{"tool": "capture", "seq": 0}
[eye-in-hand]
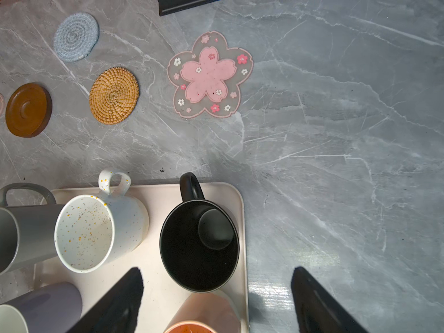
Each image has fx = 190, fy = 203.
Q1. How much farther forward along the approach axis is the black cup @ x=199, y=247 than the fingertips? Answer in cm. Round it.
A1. Looks like 14 cm.

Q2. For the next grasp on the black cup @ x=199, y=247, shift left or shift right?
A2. Left, no doubt.

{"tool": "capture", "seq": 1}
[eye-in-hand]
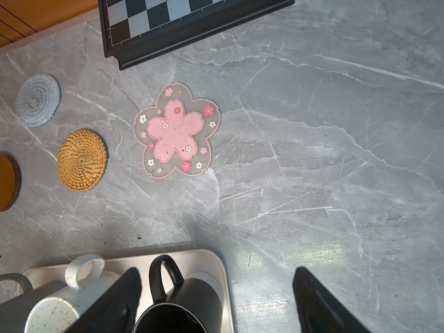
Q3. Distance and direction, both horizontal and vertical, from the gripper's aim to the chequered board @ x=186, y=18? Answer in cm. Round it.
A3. Move the gripper 4 cm to the left and 15 cm up.

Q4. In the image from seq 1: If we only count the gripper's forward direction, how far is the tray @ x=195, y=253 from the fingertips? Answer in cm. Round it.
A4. 14 cm forward.

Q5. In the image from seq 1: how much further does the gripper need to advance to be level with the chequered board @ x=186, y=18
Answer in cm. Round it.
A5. I'd say 30 cm.

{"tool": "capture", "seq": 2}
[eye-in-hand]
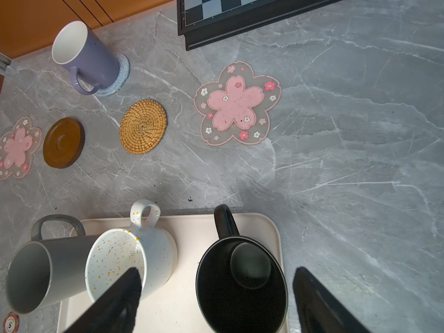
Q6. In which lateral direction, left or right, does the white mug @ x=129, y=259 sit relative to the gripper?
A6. Looks like left.

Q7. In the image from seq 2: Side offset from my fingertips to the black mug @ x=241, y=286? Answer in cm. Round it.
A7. Just about 4 cm to the right.

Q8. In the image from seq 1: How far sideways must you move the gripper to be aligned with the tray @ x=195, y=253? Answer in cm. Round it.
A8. Probably 3 cm to the left.

